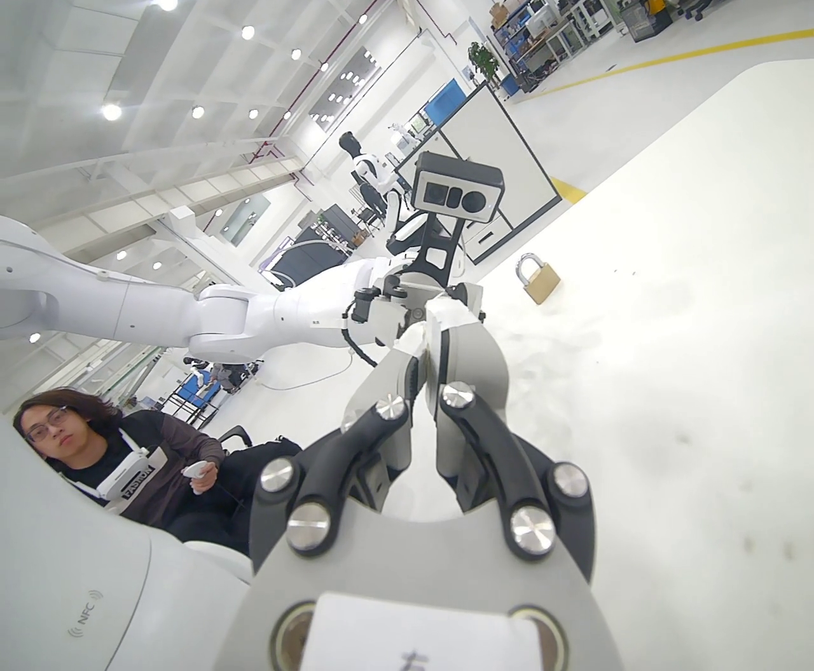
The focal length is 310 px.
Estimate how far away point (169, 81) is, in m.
3.451
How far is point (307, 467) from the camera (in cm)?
7.5
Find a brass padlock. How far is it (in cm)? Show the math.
Position in the image: (544, 278)
Edge pixels: (523, 286), (548, 265)
Size in the image = sqrt((548 - 523)^2 + (286 - 265)^2) = 33 px
Physical size: about 4.1 cm
Depth = focal length * physical size / size in the image = 310 * 4.1 / 33 = 38.5 cm
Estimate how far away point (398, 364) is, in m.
0.100
